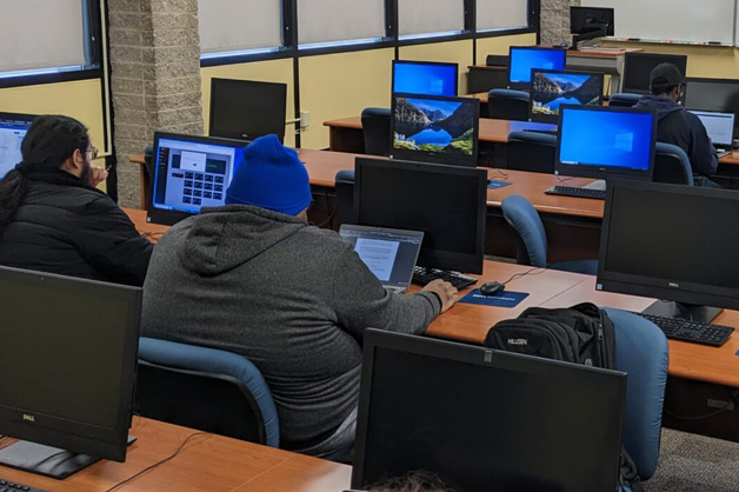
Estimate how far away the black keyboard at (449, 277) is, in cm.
422.3
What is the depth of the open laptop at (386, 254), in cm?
409.0
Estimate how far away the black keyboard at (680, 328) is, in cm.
354.9
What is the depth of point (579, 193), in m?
5.76
